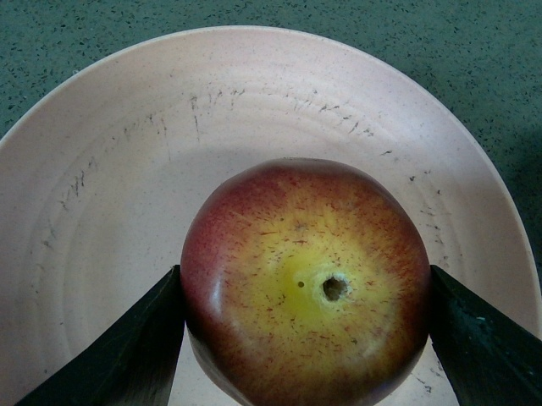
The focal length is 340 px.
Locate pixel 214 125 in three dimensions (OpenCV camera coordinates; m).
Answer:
(-0.029, -0.042, 0.174)

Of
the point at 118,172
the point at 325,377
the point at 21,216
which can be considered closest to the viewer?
the point at 325,377

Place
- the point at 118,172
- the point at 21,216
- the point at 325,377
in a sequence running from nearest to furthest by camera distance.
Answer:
the point at 325,377, the point at 21,216, the point at 118,172

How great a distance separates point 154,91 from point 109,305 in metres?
0.10

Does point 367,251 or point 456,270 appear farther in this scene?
point 456,270

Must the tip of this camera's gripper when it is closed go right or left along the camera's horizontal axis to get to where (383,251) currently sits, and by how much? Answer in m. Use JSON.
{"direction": "right", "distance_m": 0.019}

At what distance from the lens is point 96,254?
0.477ft

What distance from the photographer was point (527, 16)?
0.781 ft

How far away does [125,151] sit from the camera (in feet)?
0.53

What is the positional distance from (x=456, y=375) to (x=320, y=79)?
0.478 feet

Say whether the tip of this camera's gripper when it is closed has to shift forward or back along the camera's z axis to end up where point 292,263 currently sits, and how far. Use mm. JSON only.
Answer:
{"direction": "back", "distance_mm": 21}

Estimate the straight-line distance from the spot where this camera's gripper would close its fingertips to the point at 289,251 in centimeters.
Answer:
2.4

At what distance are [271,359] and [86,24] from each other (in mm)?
217

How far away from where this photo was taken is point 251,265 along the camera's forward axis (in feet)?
0.27

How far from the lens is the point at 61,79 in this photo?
182mm

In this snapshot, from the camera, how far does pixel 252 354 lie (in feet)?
0.25

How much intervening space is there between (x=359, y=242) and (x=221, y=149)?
0.347 ft

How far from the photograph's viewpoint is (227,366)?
0.08 meters

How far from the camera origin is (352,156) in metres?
0.17

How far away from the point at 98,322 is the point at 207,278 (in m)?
0.08

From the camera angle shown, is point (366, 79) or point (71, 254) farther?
point (366, 79)

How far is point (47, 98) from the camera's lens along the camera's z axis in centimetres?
14.4

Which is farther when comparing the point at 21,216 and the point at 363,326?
the point at 21,216

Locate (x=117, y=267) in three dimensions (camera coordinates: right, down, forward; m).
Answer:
(-0.066, 0.026, 0.144)

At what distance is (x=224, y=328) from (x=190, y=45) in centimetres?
14.5

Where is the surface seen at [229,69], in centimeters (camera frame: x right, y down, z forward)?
(-2.1, -7.3, 17.7)

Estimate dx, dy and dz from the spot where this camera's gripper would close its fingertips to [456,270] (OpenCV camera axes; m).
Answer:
(0.076, 0.007, 0.052)
